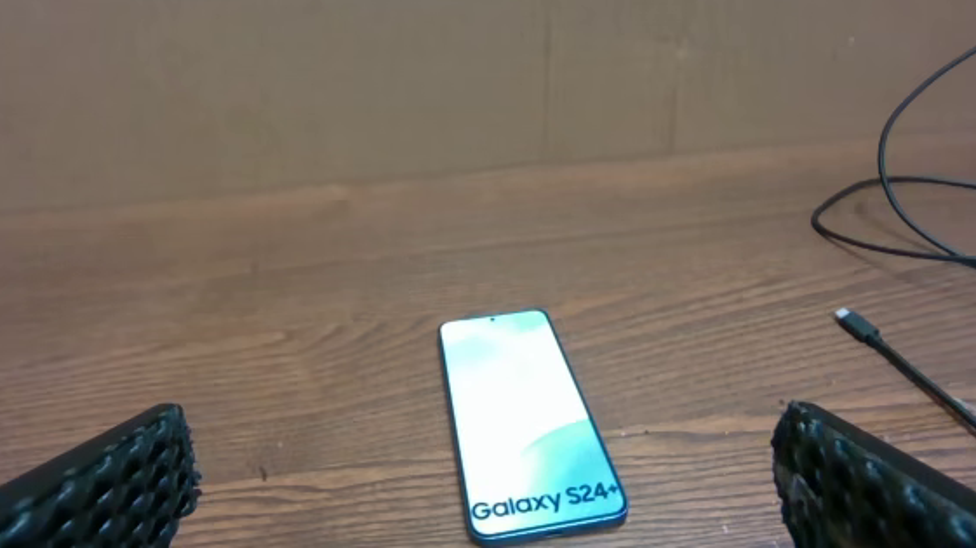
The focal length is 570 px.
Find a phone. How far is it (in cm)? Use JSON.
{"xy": [540, 479], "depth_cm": 27.5}
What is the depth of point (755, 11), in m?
0.593
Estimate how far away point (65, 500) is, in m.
0.062
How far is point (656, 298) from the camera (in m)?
0.413
